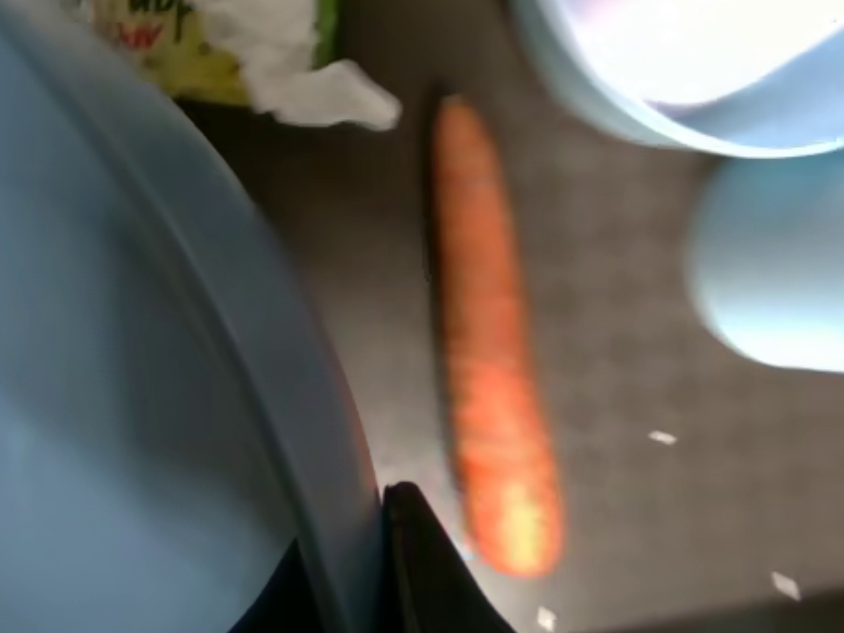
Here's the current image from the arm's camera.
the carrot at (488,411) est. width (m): 0.025
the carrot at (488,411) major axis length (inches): 5.5
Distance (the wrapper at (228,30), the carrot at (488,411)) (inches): 4.8
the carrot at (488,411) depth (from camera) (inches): 6.3
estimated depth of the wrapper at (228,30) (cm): 16.1
